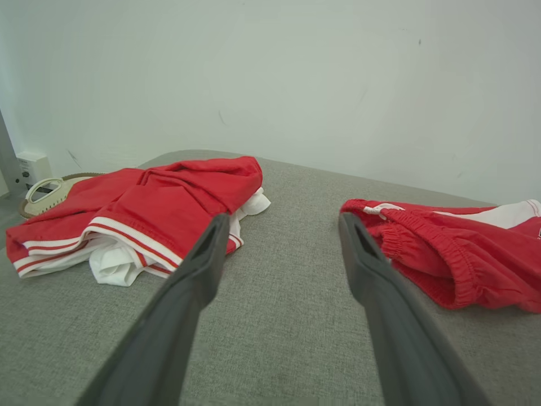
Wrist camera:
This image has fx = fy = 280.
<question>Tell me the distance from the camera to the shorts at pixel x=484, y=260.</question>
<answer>Around 0.210 metres</answer>
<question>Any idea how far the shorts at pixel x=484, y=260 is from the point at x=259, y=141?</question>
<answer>Around 0.508 metres</answer>
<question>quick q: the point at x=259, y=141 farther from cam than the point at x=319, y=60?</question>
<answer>Yes</answer>
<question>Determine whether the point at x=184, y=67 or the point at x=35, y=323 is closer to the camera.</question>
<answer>The point at x=35, y=323</answer>
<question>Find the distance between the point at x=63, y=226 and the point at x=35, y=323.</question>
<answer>Around 0.077 metres</answer>
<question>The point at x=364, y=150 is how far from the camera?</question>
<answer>Around 0.601 metres</answer>
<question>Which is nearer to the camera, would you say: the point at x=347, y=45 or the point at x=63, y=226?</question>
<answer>The point at x=63, y=226</answer>
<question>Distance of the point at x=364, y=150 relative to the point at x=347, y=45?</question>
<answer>Around 0.216 metres</answer>
